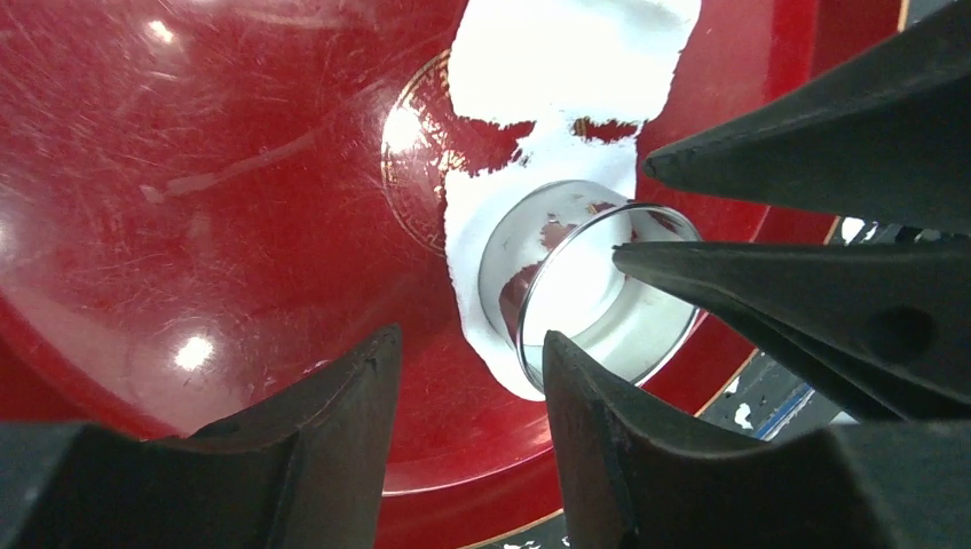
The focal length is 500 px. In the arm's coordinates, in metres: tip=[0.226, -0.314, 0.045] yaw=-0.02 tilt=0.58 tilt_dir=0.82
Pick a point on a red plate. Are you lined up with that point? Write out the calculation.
Red plate: pixel (220, 220)
Spot straight below the gripper: (438, 298)
Gap right in the image ≈ -0.062 m
Gap up in the image ≈ 0.037 m
Image right, in the arm's axes = (cos(yaw), sin(yaw)) = (cos(-0.02), sin(-0.02)) = (1.000, -0.020)
Image up, in the arm's axes = (-sin(yaw), cos(yaw)) = (0.020, 1.000)
Move = gap right × image right + gap up × image up = -0.062 × (1.000, -0.020) + 0.037 × (0.020, 1.000) = (-0.061, 0.038) m
New position = tip + move = (0.226, -0.314) + (-0.061, 0.038) = (0.165, -0.276) m
Distance to move = √((-0.061)² + 0.038²) = 0.072 m
Lined up (within 0.02 m)? 0.072 ≥ 0.02, so no
